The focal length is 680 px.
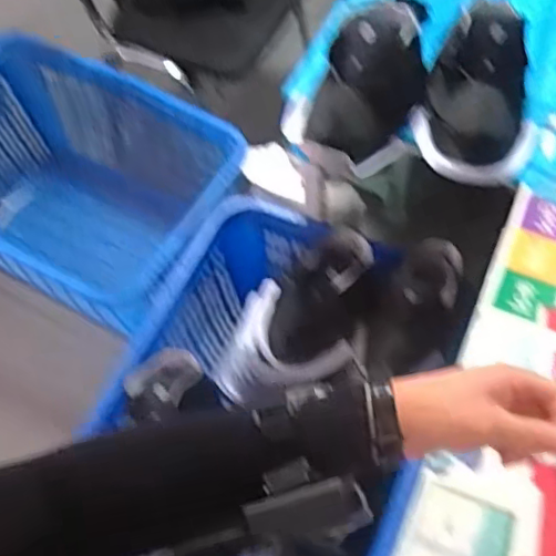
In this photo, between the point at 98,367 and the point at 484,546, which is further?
the point at 98,367

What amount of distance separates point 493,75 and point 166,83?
2.953ft

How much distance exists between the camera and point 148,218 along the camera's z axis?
1944 mm

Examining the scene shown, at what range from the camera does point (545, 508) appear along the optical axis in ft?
2.601

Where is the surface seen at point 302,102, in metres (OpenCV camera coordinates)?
(0.042, -0.284, 1.105)

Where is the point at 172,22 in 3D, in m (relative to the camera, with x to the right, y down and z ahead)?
(-0.256, -0.627, 1.708)

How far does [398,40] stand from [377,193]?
0.847 meters

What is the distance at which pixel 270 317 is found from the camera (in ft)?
4.611

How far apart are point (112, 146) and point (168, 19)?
372 mm

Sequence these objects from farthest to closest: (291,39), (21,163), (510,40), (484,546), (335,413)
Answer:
(21,163), (291,39), (510,40), (484,546), (335,413)

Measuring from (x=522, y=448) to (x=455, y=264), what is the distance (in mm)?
872

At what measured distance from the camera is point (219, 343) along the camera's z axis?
64.04 inches

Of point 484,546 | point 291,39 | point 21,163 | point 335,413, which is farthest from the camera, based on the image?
point 21,163

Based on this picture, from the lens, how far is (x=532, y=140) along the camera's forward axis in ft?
3.482

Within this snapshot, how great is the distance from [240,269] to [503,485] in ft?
2.860

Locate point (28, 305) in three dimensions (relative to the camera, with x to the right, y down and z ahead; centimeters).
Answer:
(-63.9, 7.1, 182.7)

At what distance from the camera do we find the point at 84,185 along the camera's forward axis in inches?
76.84

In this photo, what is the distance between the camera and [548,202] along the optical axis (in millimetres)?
1025

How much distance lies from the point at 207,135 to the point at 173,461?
4.390 ft

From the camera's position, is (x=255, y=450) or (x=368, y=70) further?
(x=368, y=70)

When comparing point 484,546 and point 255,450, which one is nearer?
point 255,450

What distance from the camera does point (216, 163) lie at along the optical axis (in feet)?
5.816

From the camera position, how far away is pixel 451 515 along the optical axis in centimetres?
80.5
